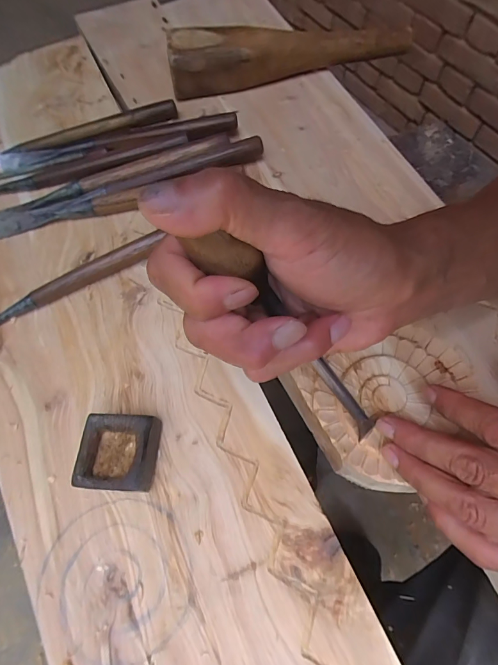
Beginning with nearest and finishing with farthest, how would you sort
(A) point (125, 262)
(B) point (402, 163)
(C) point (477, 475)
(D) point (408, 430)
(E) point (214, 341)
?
(E) point (214, 341) → (C) point (477, 475) → (D) point (408, 430) → (A) point (125, 262) → (B) point (402, 163)

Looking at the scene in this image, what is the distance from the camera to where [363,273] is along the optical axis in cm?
15.1

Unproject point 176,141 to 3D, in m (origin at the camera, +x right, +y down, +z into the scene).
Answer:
(-0.073, -0.193, 0.373)

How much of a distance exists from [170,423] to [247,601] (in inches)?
4.76

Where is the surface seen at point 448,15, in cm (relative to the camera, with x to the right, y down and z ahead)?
(57.0, -90.6, 105.5)

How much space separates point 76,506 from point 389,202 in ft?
1.190

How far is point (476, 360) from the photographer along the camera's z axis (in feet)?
0.908

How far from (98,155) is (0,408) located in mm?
262

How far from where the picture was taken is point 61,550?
24.2 centimetres

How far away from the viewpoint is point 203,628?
21.8 cm

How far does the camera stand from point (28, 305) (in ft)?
1.023

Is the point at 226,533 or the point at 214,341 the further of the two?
the point at 226,533

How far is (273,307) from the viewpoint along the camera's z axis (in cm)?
18.2

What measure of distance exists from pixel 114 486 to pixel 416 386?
21.9 centimetres

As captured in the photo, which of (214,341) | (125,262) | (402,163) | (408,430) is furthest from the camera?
(402,163)

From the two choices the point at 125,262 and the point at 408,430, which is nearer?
the point at 408,430

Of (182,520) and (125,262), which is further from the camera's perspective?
(125,262)

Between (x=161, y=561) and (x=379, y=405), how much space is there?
0.586ft

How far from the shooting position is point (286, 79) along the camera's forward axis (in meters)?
0.436

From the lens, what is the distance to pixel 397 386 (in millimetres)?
272

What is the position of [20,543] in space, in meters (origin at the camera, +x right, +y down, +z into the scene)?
(-0.152, 0.141, 0.246)

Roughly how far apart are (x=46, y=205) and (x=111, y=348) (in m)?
0.172

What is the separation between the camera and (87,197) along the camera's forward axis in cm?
35.7
